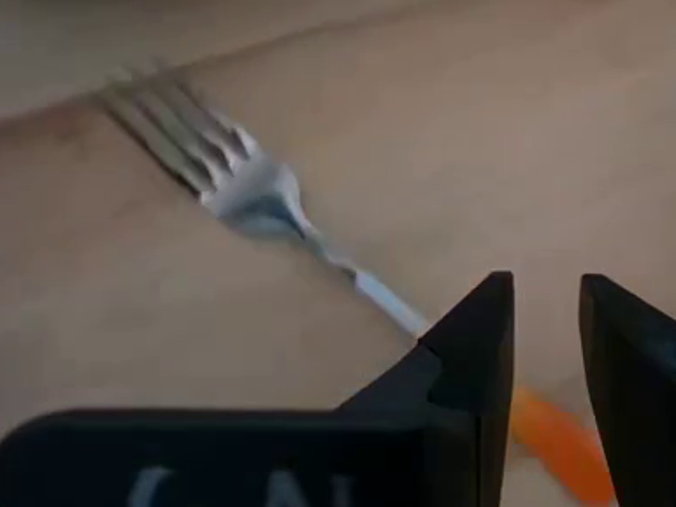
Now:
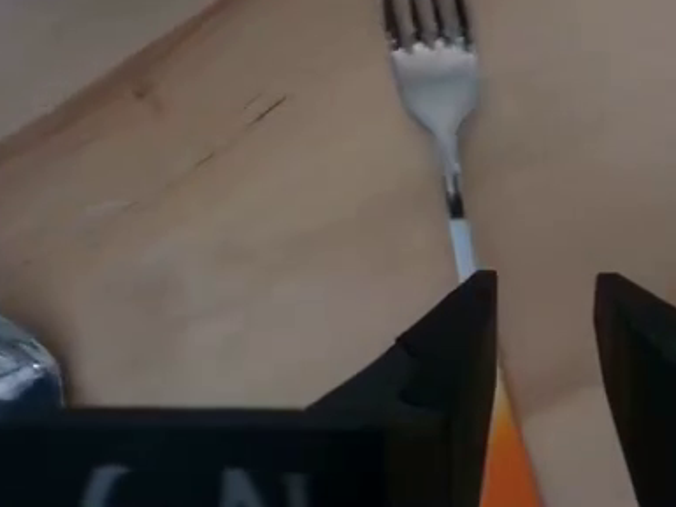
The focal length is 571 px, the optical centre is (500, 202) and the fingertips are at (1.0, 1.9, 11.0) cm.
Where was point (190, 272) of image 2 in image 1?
[68, 325]
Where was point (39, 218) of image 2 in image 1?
out of view
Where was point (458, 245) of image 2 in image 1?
[379, 297]
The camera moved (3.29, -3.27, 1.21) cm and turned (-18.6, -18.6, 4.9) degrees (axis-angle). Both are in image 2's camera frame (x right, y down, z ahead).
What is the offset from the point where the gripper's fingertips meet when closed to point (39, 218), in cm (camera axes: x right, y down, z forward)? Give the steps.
In image 1: out of view, so can't triangulate
Estimated depth ≈ 15.4 cm
Right of the camera ≈ -12.6 cm
Down from the camera ≈ 0.4 cm
Offset = (right, down, depth) - fingertips = (-12.6, 0.4, 15.4) - (1.0, 1.9, 11.0) = (-13.6, -1.5, 4.4) cm
Would the fingertips close on that exact spot? no
